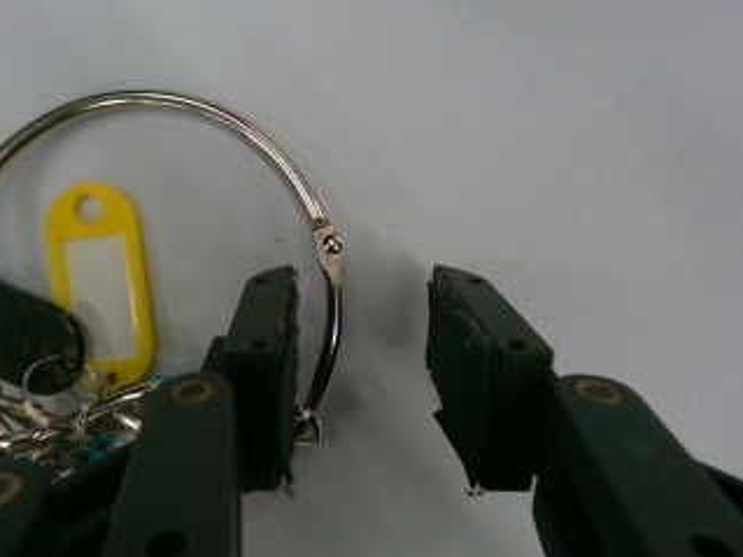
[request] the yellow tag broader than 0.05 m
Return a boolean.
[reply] false
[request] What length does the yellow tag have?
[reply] approx. 0.044 m
